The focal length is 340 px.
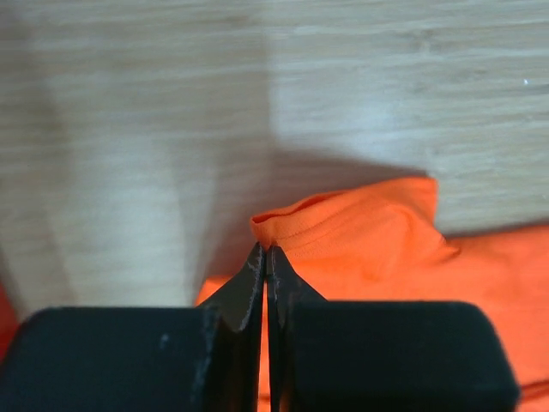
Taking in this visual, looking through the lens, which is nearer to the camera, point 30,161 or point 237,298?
point 237,298

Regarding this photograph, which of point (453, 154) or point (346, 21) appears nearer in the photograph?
point (346, 21)

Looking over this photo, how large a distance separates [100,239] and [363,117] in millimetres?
182

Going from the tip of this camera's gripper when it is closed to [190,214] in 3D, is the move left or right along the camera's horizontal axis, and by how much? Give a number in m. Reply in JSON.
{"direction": "left", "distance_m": 0.051}

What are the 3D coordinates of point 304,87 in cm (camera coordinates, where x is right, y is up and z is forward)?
(1.7, 6.7, 18.9)

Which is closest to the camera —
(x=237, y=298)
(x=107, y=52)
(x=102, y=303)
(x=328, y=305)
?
(x=328, y=305)

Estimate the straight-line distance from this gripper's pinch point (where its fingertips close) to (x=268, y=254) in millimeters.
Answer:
19

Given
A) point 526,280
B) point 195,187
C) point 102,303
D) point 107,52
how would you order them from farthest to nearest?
point 526,280, point 102,303, point 195,187, point 107,52

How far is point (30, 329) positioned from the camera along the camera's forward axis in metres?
0.032

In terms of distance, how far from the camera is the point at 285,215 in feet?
0.673

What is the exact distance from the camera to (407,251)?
234 mm

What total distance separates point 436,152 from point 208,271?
0.171m

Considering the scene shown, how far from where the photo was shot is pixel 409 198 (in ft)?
0.711

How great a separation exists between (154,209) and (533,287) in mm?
296

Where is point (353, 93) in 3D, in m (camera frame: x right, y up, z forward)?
(0.045, 0.066, 0.194)

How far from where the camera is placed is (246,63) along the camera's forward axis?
0.592ft

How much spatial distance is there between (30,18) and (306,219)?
17.5 centimetres

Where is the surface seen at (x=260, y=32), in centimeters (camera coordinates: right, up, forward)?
(-0.8, 9.2, 17.5)

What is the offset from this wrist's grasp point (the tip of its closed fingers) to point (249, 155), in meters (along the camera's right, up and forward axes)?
(-0.012, 0.049, 0.054)

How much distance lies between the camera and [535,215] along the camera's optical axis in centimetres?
24.7

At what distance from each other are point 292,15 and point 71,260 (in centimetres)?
20.2

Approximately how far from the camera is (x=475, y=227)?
0.246 meters

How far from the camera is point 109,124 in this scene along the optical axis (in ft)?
0.610

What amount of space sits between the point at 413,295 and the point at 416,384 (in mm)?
250

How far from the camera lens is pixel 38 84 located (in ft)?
0.569

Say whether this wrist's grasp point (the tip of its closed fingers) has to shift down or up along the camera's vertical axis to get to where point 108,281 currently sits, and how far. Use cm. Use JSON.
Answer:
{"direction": "down", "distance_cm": 3.3}

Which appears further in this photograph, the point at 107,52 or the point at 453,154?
the point at 453,154
